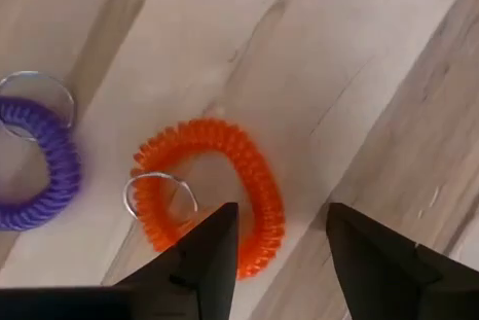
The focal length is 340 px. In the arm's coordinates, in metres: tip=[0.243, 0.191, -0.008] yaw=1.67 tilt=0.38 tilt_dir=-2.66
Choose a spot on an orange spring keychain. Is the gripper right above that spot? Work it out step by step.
Orange spring keychain: at (216, 194)
Where the gripper would land: (288, 215)
Error right in the image: about -0.024 m
Error up in the image: about 0.006 m
Image right, in the arm's axes = (cos(yaw), sin(yaw)) = (cos(1.67), sin(1.67)) = (-0.099, 0.995)
Image up, in the arm's axes = (-sin(yaw), cos(yaw)) = (-0.995, -0.099)
Move = error right * image right + error up * image up = -0.024 * (-0.099, 0.995) + 0.006 * (-0.995, -0.099) = (-0.004, -0.024) m
New position = tip + move = (0.243, 0.191) + (-0.004, -0.024) = (0.239, 0.167) m
Distance to move = sqrt((-0.004)^2 + (-0.024)^2) = 0.024 m
Lined up (within 0.02 m)? 0.024 >= 0.02, so no
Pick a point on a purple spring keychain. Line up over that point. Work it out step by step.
Purple spring keychain: at (5, 163)
Where the gripper would land: (288, 215)
Error right in the image: about -0.104 m
Error up in the image: about 0.016 m
Image right, in the arm's axes = (cos(yaw), sin(yaw)) = (cos(1.67), sin(1.67)) = (-0.099, 0.995)
Image up, in the arm's axes = (-sin(yaw), cos(yaw)) = (-0.995, -0.099)
Move = error right * image right + error up * image up = -0.104 * (-0.099, 0.995) + 0.016 * (-0.995, -0.099) = (-0.006, -0.105) m
New position = tip + move = (0.243, 0.191) + (-0.006, -0.105) = (0.237, 0.086) m
Distance to move = sqrt((-0.006)^2 + (-0.105)^2) = 0.105 m
Lined up before moving (within 0.02 m)? 0.105 >= 0.02, so no
